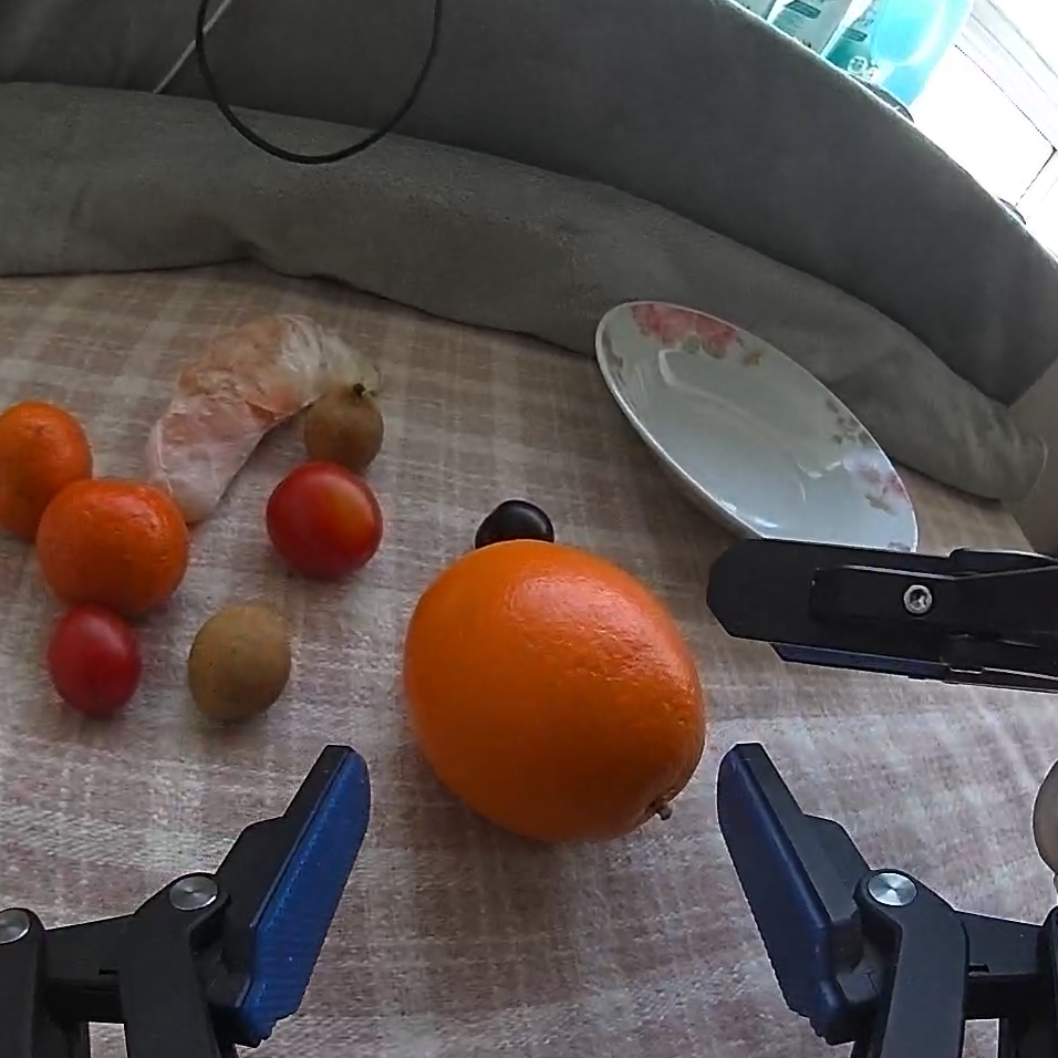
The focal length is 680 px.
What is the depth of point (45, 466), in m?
0.140
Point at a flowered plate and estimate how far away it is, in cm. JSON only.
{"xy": [740, 425], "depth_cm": 33.3}
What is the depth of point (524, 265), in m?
0.286
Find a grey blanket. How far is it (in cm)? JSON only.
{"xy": [157, 170], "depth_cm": 21.2}
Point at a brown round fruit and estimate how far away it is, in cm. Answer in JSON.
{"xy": [237, 671], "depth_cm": 14.2}
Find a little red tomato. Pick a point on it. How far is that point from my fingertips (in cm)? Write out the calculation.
Where the fingertips would meet: pixel (546, 758), depth: about 13.1 cm
Little red tomato: pixel (323, 516), depth: about 17.3 cm
Forward = object depth - fingertip depth = 17.3 - 13.1 = 4.2 cm
Right of the fingertips: about -5.9 cm
Down from the fingertips: about -5.2 cm
Distance = sqrt(forward^2 + right^2 + down^2) = sqrt(4.2^2 + (-5.9)^2 + (-5.2)^2) = 8.9 cm
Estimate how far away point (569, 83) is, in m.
0.259
